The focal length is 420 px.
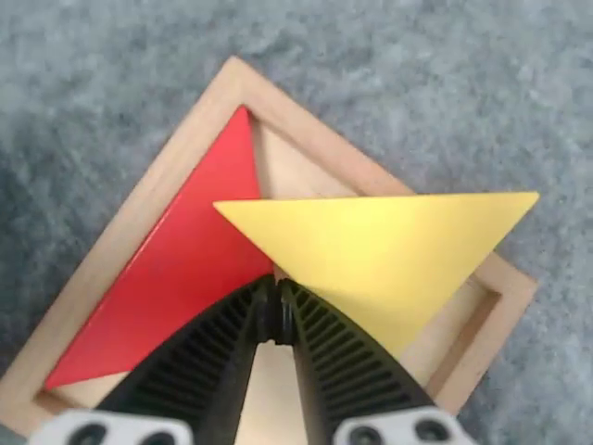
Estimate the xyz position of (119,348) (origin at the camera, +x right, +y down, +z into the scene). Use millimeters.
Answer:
(-50, 38, 123)

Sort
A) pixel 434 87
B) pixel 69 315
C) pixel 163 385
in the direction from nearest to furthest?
pixel 163 385 < pixel 69 315 < pixel 434 87

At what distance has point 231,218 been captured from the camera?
0.124 meters

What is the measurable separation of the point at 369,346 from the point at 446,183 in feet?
0.238

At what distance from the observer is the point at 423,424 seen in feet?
0.244

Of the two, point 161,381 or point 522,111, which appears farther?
point 522,111

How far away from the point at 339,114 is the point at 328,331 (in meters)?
0.071

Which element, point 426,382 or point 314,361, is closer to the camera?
point 314,361

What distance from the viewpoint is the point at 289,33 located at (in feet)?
0.436

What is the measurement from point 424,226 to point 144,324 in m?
0.087

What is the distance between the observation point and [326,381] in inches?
3.45

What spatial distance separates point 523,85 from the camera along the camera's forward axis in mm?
147

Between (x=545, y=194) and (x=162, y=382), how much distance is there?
0.139 meters

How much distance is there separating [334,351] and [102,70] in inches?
4.07

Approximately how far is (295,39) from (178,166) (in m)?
0.055

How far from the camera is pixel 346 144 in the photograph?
0.129m

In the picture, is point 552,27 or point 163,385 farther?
point 552,27

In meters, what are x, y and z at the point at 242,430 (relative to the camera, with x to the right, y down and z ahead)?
(-0.016, 0.068, 0.136)

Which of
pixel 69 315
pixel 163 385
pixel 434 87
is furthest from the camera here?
pixel 434 87

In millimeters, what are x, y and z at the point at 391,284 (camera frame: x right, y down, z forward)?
(29, 20, 124)

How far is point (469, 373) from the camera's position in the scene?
13.8cm

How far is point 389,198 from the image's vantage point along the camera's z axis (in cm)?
12.0

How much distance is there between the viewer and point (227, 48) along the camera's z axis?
13.0cm
